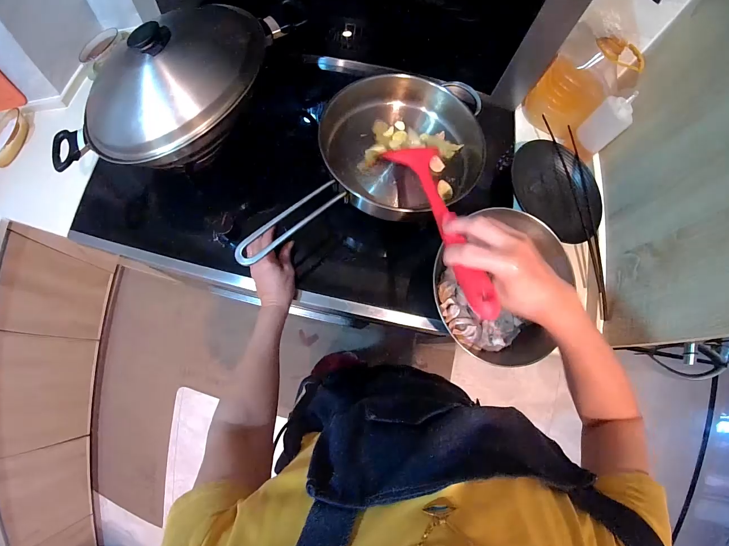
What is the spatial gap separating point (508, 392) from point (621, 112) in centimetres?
120.2

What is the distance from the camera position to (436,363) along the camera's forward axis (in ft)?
4.300

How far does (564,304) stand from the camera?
0.925 feet

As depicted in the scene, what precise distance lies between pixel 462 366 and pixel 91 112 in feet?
4.623

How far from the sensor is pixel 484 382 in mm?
1309

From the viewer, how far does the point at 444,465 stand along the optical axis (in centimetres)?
23.0

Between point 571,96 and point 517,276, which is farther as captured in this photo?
point 571,96

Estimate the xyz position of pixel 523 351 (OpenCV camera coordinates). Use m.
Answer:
(0.257, 0.128, 0.509)

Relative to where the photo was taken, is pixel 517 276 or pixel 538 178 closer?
pixel 517 276

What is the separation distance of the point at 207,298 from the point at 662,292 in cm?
151.7

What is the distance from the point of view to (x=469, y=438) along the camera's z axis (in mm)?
263

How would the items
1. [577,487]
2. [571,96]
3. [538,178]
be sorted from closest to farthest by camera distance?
[577,487] < [571,96] < [538,178]

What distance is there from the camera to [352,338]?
130.0cm

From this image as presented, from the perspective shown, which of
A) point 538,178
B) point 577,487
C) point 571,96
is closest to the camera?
point 577,487

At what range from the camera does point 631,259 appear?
476 millimetres

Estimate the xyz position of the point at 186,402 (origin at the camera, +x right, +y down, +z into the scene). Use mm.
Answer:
(-744, 541, 1231)

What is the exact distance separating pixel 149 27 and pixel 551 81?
727 mm

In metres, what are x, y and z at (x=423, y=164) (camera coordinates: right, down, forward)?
(0.079, -0.146, 0.441)

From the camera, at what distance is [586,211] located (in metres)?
0.562

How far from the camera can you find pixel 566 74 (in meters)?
0.505

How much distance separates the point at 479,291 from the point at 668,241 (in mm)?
397

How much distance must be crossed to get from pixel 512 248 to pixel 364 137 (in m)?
0.362
